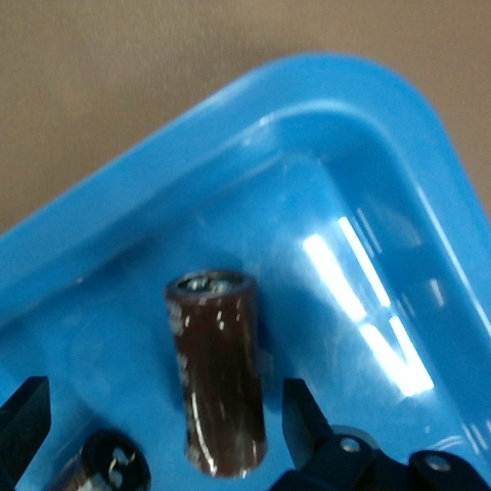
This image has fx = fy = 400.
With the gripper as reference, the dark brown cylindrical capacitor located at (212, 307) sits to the right.
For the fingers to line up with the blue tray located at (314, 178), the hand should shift 5.1 centimeters to the right.
